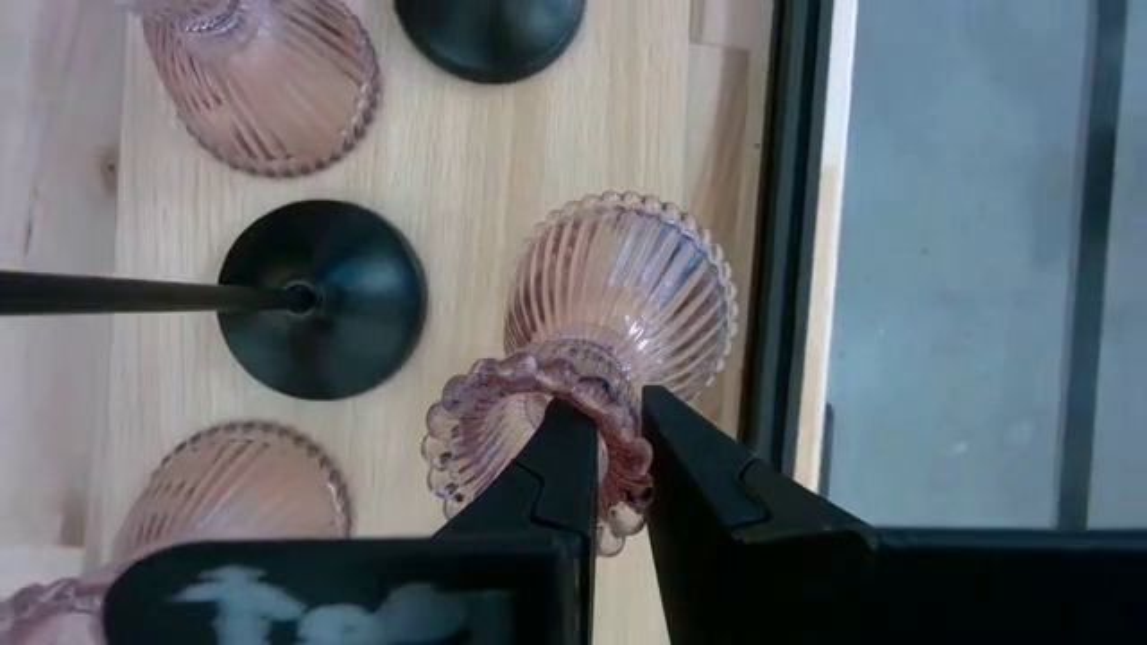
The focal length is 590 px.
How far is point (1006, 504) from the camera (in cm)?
122.4
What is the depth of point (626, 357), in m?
0.13
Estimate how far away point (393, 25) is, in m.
0.21
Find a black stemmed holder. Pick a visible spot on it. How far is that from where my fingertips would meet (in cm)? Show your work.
Where the fingertips would meet: at (628, 419), depth ≈ 10.9 cm
Black stemmed holder: at (491, 42), depth ≈ 19.8 cm
Ahead = object depth - fingertip depth = 19.8 - 10.9 = 8.9 cm
Right of the fingertips ≈ -3.8 cm
Down from the fingertips ≈ -11.3 cm
Straight-line distance = sqrt(ahead^2 + right^2 + down^2) = sqrt(8.9^2 + (-3.8)^2 + (-11.3)^2) = 14.9 cm
